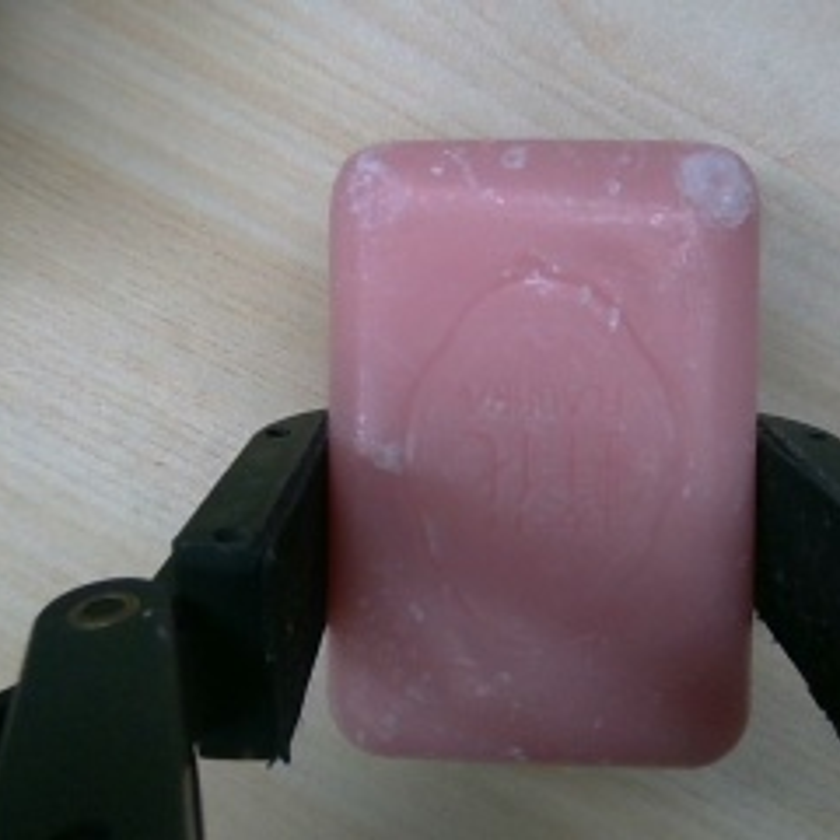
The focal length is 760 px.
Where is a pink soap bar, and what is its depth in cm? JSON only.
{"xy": [540, 404], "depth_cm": 8.3}
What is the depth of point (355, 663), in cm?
8.9
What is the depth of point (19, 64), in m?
0.13
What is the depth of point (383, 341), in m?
0.08
